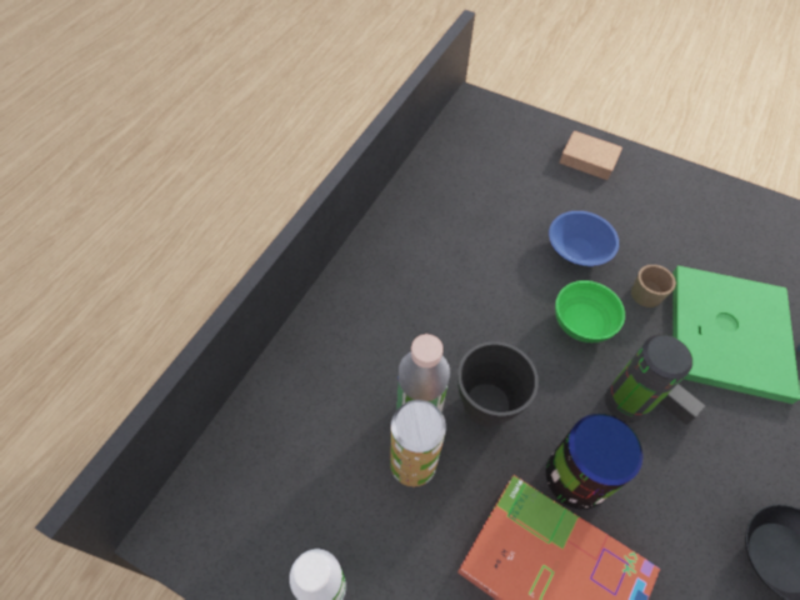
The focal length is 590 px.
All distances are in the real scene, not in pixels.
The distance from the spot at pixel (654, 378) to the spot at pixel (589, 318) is 182 millimetres.
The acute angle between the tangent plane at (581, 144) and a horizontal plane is 0 deg.
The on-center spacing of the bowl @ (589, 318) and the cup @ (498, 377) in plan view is 183 millimetres.
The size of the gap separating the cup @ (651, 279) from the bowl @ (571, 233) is 40 millimetres.
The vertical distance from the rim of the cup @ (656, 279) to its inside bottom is 31 millimetres.
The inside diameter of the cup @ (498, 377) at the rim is 84 millimetres.
